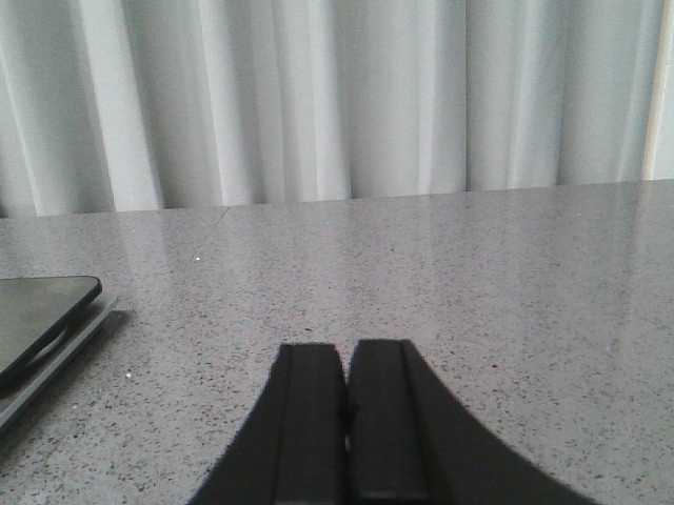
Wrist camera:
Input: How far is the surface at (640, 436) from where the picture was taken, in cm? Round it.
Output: 25 centimeters or so.
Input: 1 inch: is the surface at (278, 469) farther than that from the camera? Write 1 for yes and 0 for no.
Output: 1
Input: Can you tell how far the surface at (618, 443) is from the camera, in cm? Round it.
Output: It's about 25 centimeters away.
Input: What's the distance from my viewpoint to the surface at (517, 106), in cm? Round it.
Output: Estimated at 68 centimeters.
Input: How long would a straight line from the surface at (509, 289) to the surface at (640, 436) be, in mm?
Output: I'd say 172 millimeters.
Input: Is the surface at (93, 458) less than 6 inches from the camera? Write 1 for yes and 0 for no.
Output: 0
